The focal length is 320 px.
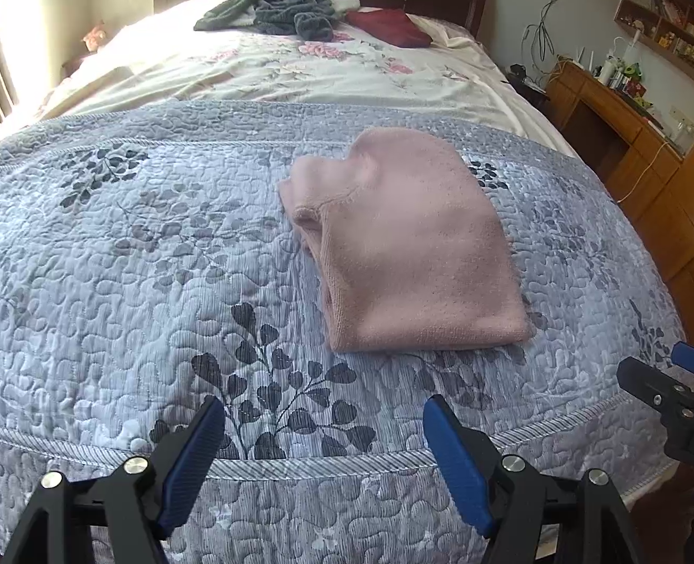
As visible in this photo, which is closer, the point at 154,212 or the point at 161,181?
the point at 154,212

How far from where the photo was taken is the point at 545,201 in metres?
0.51

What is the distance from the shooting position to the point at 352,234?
306 mm

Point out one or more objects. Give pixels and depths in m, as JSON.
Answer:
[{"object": "folded pink garment", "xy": [407, 249], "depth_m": 0.310}, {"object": "grey quilt", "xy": [112, 270], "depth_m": 0.289}]

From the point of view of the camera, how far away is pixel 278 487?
217mm

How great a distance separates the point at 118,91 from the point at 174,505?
92.0cm

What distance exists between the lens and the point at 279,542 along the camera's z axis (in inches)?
7.46

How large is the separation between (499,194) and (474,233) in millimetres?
229

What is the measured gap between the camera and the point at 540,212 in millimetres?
483

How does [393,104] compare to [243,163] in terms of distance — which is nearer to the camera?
[243,163]

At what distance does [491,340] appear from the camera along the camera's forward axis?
0.29m

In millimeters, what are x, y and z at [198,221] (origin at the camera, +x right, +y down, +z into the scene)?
(-179, -77, 361)

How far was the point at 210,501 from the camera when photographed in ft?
0.65

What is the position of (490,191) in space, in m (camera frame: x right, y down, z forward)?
(0.240, -0.154, 0.489)

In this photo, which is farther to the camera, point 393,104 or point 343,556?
point 393,104

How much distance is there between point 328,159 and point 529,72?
2180 mm

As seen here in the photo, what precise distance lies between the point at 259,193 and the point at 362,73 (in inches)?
23.88

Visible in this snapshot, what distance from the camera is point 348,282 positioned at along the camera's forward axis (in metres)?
0.28
